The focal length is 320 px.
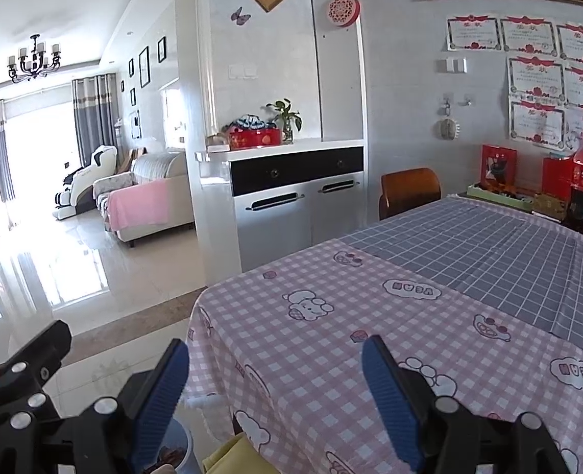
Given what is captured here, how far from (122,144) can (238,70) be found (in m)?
4.716

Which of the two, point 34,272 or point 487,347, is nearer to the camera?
point 487,347

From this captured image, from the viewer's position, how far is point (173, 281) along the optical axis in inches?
81.85

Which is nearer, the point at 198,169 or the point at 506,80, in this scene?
the point at 506,80

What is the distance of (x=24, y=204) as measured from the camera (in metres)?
4.126

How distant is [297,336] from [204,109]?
4.531 feet

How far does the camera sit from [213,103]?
145.8 cm

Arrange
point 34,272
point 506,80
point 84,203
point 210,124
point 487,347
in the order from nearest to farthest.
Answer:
point 487,347 < point 506,80 < point 210,124 < point 34,272 < point 84,203

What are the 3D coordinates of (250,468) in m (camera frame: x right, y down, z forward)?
(-0.055, 0.330, 0.358)

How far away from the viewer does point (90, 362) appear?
4.101ft

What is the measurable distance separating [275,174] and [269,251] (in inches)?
14.20

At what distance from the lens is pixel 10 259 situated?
2.650 metres

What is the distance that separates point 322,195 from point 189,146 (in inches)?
31.41

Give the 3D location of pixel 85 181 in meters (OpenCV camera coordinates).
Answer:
(-3.334, -0.988, 4.281)

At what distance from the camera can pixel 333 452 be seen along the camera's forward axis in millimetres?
227

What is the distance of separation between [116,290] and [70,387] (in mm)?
978

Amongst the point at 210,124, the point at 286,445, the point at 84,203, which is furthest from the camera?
the point at 84,203

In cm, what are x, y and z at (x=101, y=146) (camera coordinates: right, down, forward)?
(-351.7, -177.6, 495.9)

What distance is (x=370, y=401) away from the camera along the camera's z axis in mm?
278

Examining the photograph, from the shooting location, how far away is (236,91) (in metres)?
1.520

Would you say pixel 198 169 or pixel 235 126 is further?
pixel 198 169

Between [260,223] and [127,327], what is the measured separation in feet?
3.197

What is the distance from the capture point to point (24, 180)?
13.284ft
